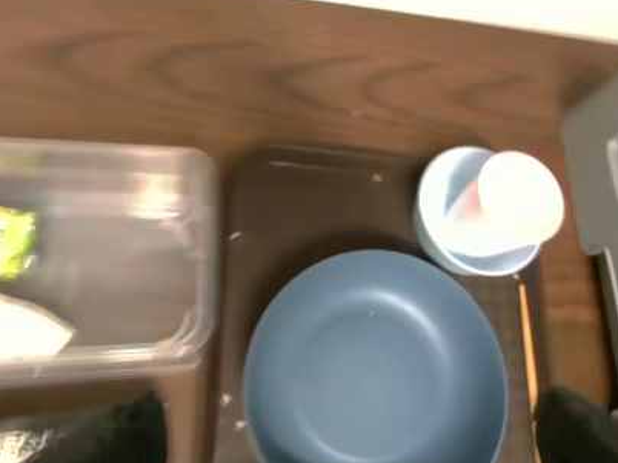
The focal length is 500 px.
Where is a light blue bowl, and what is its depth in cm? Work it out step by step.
Location: (375, 373)
Opposite edges: (245, 382), (506, 382)
Apparent size = 506 - 245 = 261 px
Actual size ~ 20.1 cm
Distance from the camera = focal length * actual size / apparent size = 500 * 20.1 / 261 = 38.5 cm
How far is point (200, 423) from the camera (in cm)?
37.0
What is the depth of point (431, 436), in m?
0.41
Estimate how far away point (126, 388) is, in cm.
36.6
